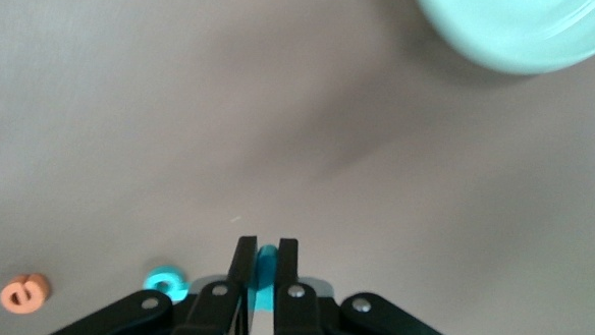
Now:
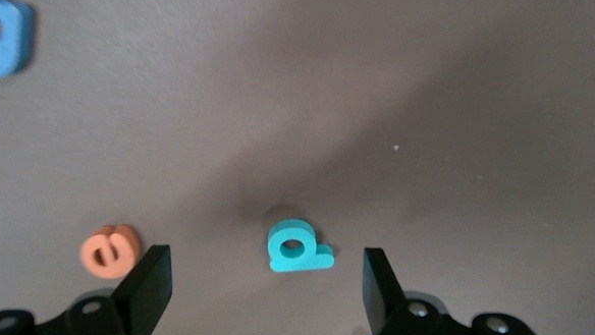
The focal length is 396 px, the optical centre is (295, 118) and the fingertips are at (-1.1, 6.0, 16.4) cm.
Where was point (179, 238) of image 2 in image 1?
[81, 283]
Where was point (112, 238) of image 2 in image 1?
[26, 284]
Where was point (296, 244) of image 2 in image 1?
[165, 283]
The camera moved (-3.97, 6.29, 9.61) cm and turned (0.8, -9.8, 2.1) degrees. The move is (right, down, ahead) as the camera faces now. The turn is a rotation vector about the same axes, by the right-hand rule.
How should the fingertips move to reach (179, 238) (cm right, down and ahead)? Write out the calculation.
In image 1: (81, 283)
Lens distortion: small
Corrected for the turn = (81, 283) rotated by (-0.8, 9.8, -2.1) degrees = (167, 284)
Shift in y = 284 − 238 = 46 px
Pixels from centre = 284 − 118 = 166 px
Depth = (focal length × move down − pixels from centre × move ahead) ÷ shift = (396 × 6.29 − 166 × 9.61) ÷ 46 = (2490.84 − 1595.26) ÷ 46 = 895.58 ÷ 46 = 19.5 cm
Right of the camera = (x − centre x) × depth ÷ focal length = (179 − 295) × 19.5 ÷ 396 = -5.7 cm
Down from the camera = (y − centre y) × depth ÷ focal length = (238 − 118) × 19.5 ÷ 396 = 5.9 cm
Offset = (right, down, depth) − fingertips = (-5.7, 5.9, 19.5) − (-1.1, 6.0, 16.4) = (-4.6, -0.1, 3.1) cm
Between the fingers? no
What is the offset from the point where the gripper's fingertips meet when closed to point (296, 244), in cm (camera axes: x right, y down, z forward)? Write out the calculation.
In image 1: (165, 283)
Lens distortion: small
Corrected for the turn = (165, 283) rotated by (-0.8, 9.8, -2.1) degrees = (242, 286)
Shift in x = 242 − 296 = -54 px
Pixels from centre = 242 − 295 = -53 px
Depth = (focal length × move right − pixels from centre × move ahead) ÷ shift = (396 × (-3.97) − (-53) × 9.61) ÷ (-54) = (-1572.12 − (-509.33)) ÷ (-54) = -1062.79 ÷ (-54) = 19.7 cm
Right of the camera = (x − centre x) × depth ÷ focal length = (296 − 295) × 19.7 ÷ 396 = 0.0 cm
Down from the camera = (y − centre y) × depth ÷ focal length = (244 − 118) × 19.7 ÷ 396 = 6.3 cm
Offset = (right, down, depth) − fingertips = (0.0, 6.3, 19.7) − (-1.1, 6.0, 16.4) = (1.1, 0.3, 3.3) cm
Between the fingers? no
